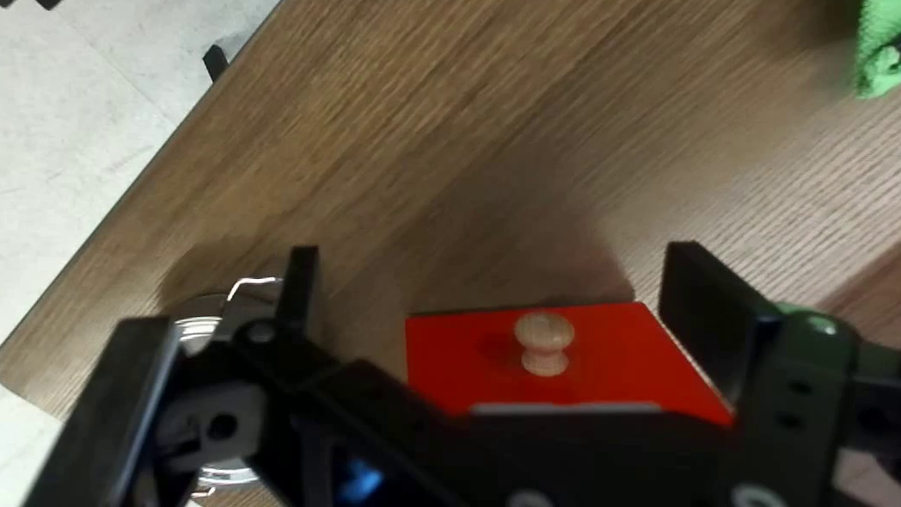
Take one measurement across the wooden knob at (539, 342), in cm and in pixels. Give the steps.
Real span: about 2.2 cm
Opposite edges: (516, 338), (564, 348)
Span in pixels = sqrt((564 - 516)^2 + (348 - 338)^2) = 49 px
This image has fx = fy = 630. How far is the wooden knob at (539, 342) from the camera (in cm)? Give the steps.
Distance = focal length * real span / span in pixels = 630 * 2.2 / 49 = 28.3 cm
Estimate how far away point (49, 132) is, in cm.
105.1
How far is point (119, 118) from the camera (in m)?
1.043
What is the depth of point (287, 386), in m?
0.096
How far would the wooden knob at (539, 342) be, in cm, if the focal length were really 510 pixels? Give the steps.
Distance = focal length * real span / span in pixels = 510 * 2.2 / 49 = 22.9 cm
